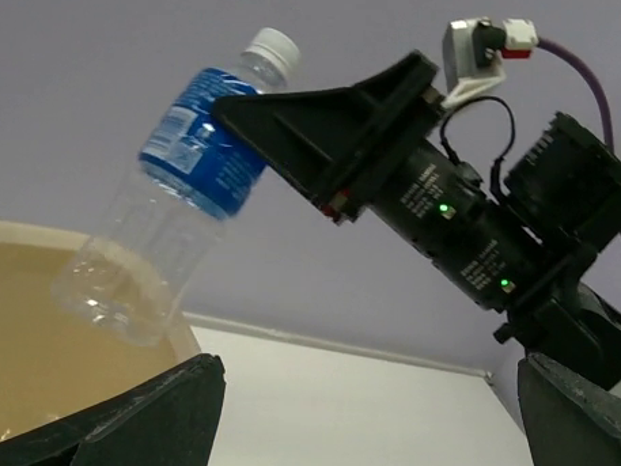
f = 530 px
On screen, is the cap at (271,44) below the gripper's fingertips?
No.
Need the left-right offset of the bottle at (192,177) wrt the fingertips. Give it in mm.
It comes to 98 mm left.
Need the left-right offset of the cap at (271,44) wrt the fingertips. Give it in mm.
It comes to 66 mm left.
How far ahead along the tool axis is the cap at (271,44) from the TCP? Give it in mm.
239 mm more.
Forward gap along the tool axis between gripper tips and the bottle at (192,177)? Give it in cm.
It's 14.3 cm.
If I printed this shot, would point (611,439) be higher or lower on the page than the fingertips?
Point (611,439) is lower in the shot.
